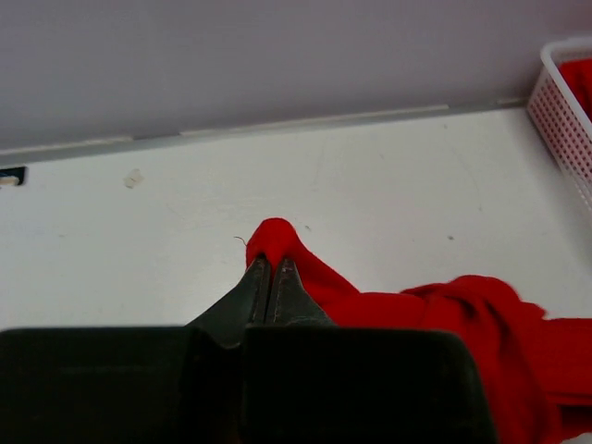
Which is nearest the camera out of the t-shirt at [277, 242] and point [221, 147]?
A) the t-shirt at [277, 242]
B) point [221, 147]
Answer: A
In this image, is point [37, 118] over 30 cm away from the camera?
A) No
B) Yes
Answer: B
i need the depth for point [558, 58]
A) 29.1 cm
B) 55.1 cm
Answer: B
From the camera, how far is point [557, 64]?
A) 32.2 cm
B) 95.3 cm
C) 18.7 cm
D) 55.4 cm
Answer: D
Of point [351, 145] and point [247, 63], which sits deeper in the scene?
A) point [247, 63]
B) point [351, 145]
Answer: B
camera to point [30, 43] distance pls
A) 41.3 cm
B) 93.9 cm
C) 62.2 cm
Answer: A
